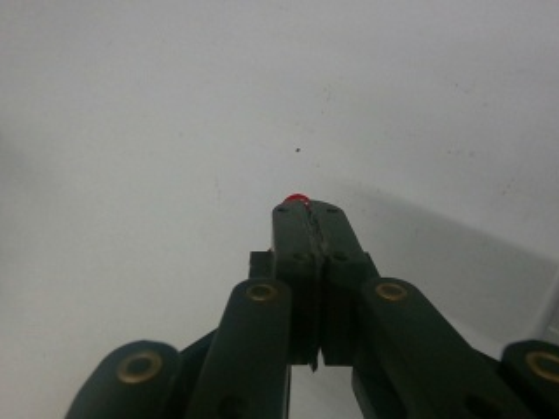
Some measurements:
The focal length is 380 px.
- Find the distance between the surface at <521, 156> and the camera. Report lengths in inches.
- Its depth is about 4.9 in.
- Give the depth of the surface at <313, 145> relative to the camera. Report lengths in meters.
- Its depth is about 0.157 m.
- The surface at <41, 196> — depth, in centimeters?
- I'd estimate 22.5 cm.
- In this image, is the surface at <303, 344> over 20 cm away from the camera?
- No.
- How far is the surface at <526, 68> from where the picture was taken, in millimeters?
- About 132 mm from the camera.
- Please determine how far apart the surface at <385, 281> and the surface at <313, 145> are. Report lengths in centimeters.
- My estimate is 9.2 cm.
